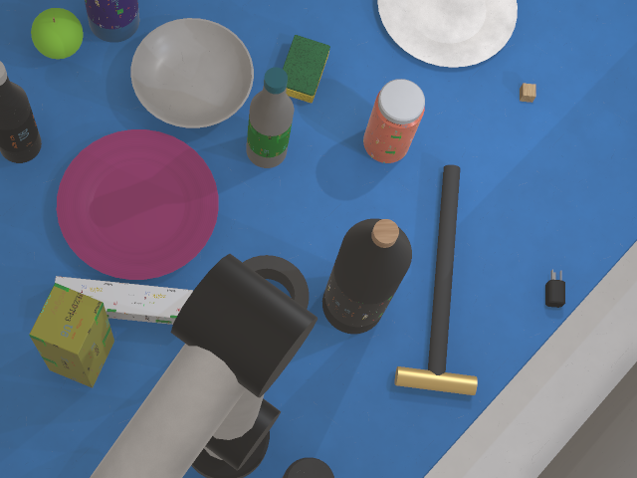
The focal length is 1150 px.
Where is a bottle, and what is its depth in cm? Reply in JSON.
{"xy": [270, 121], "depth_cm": 153.9}
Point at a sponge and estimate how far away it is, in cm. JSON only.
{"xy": [305, 67], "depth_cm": 170.5}
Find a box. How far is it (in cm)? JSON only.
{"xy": [131, 299], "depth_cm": 156.0}
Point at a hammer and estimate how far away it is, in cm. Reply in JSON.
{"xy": [441, 303], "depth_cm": 161.1}
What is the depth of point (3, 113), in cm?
150.2
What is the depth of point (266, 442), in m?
1.516
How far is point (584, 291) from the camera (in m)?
1.665
